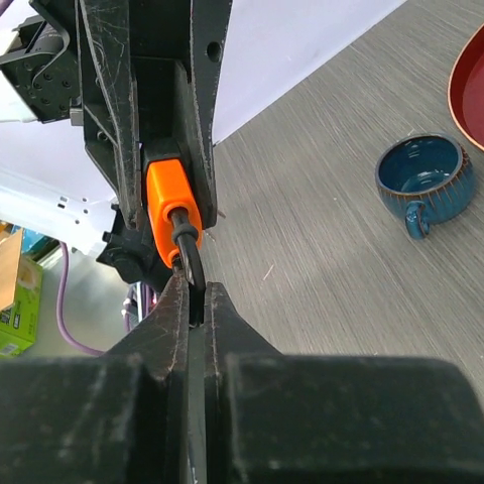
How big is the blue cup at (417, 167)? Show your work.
Actual span ≈ 9.1 cm
Endpoints: (399, 141), (451, 216)
Span in pixels = √((451 − 399)² + (216 − 141)²) = 91 px
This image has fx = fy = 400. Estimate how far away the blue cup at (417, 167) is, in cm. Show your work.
Depth = focal length × actual span / span in pixels = 400 × 9.1 / 91 = 40.0 cm
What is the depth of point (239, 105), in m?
0.745
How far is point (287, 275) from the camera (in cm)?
48.7
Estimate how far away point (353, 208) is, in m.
0.475
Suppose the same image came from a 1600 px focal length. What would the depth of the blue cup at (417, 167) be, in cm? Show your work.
Depth = focal length × actual span / span in pixels = 1600 × 9.1 / 91 = 160.0 cm
